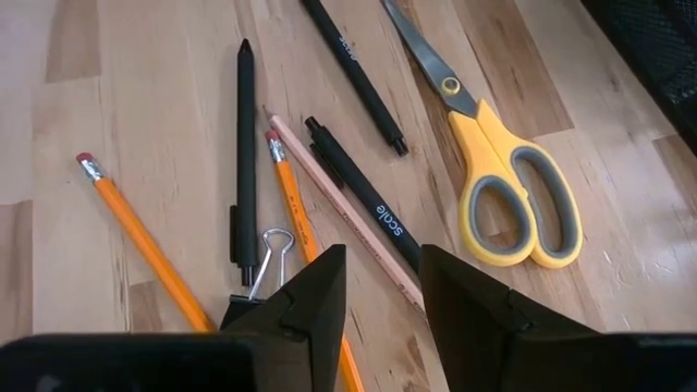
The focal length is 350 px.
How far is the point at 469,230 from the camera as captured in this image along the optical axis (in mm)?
173

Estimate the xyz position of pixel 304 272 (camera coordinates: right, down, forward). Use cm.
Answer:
(-1.2, 1.8, 8.4)

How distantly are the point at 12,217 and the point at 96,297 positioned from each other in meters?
0.06

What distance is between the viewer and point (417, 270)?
0.18 metres

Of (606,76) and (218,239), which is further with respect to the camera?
(606,76)

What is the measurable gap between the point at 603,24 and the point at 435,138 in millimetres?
147

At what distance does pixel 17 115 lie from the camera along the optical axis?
0.620 ft

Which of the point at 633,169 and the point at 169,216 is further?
the point at 633,169

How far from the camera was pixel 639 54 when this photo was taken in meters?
0.22

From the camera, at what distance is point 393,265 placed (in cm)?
17.6

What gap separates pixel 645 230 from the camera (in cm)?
19.6

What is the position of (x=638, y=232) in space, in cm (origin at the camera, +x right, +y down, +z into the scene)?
(15.8, 1.9, 19.5)

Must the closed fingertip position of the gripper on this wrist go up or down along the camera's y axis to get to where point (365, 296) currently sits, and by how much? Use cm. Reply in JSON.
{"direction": "down", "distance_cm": 3.0}

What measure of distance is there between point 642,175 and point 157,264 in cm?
26.9

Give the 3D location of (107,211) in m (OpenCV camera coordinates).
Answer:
(-0.125, 0.007, 0.178)

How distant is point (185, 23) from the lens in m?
0.21

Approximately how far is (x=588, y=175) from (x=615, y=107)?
0.05 m

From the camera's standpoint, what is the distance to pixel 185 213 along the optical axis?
0.587 feet

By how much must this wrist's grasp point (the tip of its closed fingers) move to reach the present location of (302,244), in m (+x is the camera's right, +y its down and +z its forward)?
(-0.036, 0.005, 0.068)

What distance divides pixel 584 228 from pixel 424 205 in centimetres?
9.0

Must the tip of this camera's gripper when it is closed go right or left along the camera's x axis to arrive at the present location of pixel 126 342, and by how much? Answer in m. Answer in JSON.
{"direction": "left", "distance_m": 0.033}

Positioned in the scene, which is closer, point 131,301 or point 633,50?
point 131,301

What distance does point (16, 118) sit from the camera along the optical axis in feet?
0.62

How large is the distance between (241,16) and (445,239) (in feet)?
0.58

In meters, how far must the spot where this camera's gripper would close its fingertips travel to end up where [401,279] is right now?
0.07
